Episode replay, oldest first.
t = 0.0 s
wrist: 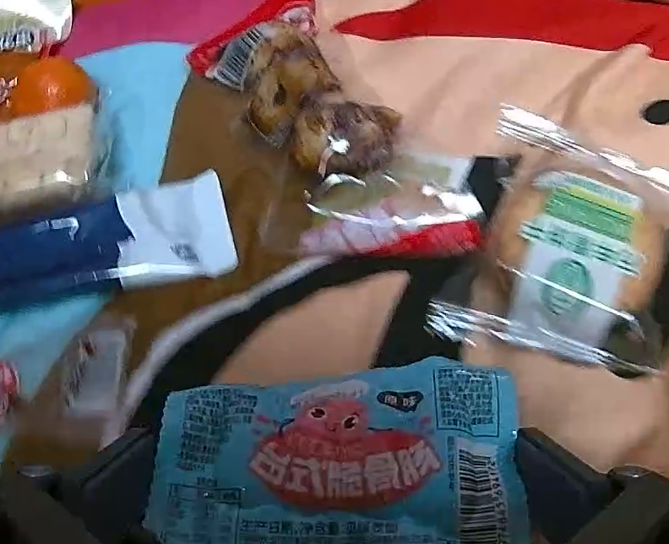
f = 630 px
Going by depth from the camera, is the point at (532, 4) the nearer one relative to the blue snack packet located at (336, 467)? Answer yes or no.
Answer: no
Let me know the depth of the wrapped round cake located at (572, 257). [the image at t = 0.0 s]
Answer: approx. 0.16 meters
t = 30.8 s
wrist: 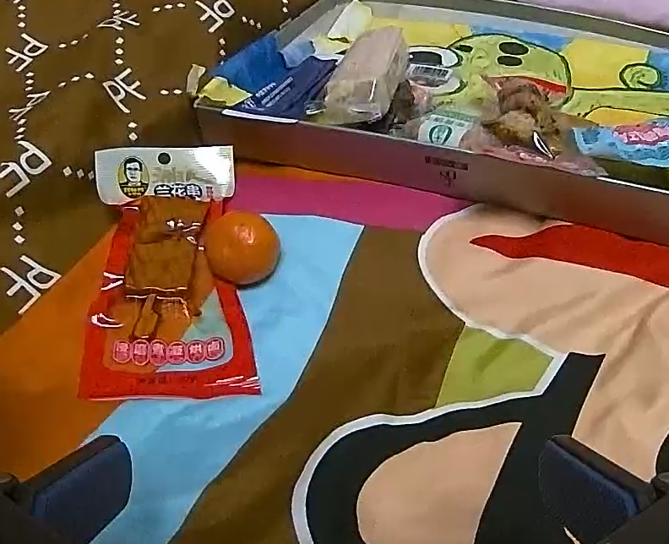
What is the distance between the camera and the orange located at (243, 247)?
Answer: approx. 0.30 meters
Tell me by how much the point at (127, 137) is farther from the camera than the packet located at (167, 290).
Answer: approx. 0.06 meters
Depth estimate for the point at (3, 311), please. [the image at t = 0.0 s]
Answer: approx. 0.20 meters
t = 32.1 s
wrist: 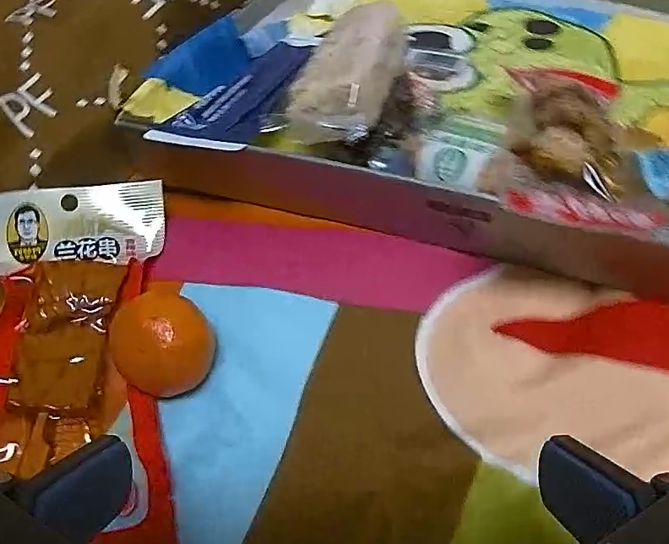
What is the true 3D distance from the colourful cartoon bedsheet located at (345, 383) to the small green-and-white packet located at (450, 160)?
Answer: approx. 0.09 meters
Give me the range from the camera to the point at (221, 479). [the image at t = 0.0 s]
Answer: approx. 0.13 meters
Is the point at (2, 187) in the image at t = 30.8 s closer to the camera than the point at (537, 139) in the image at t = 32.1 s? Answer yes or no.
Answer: no
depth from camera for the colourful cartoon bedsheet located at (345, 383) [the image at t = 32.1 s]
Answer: approx. 0.21 meters
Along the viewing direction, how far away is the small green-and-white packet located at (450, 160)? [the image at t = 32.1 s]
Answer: approx. 0.24 meters
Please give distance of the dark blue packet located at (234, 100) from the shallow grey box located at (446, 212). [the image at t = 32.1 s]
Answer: approx. 0.12 meters
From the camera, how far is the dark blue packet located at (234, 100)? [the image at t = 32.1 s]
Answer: approx. 0.28 meters
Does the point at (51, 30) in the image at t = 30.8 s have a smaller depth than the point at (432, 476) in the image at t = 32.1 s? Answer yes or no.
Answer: no
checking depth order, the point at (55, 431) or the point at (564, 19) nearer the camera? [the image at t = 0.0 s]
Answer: the point at (55, 431)
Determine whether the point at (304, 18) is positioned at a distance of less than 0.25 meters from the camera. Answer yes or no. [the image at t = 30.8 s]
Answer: no
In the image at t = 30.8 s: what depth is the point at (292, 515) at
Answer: approx. 0.19 meters
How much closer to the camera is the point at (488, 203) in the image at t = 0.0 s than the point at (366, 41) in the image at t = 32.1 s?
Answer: 0.08 meters
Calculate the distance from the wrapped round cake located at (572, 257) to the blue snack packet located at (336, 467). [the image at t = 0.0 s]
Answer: approx. 0.08 meters
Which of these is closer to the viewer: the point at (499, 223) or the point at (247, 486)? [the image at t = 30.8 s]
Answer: the point at (247, 486)
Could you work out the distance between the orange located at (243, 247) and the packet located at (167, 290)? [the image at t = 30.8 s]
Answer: approx. 0.04 meters
